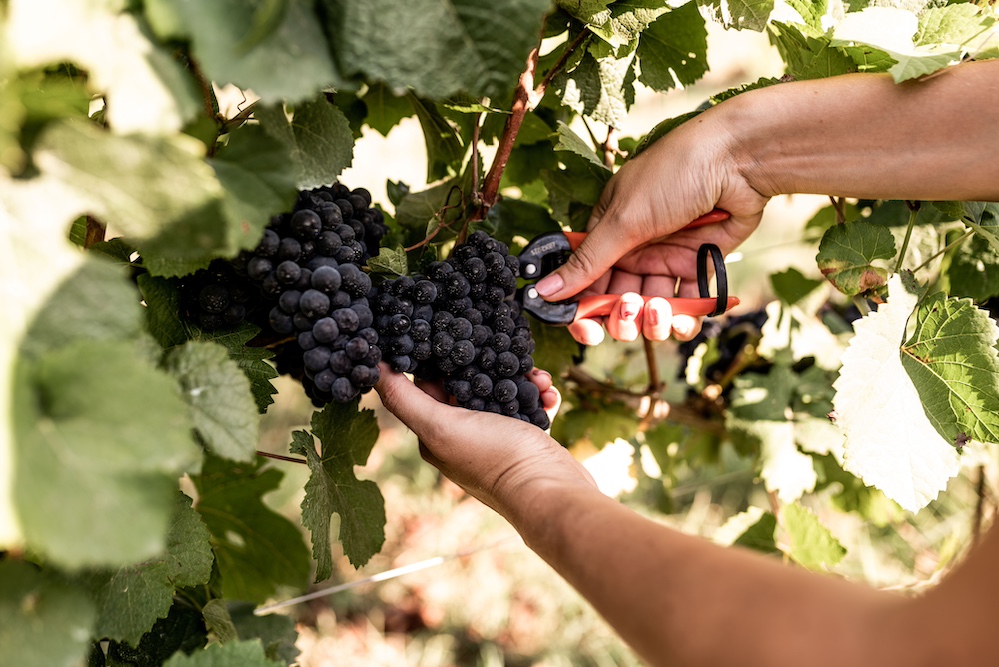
What's the depth to the pruning shears seen at (603, 303)?

Approximately 825 mm.

Camera distance of the shear handle seen at (675, 302)?

Approximately 822 mm.

From this vantage point, how far off is the yellowing leaf seen at (889, 410)?

Approximately 740 mm.

What's the camera's distance to the spot at pixel (98, 479)?

Approximately 484 mm.

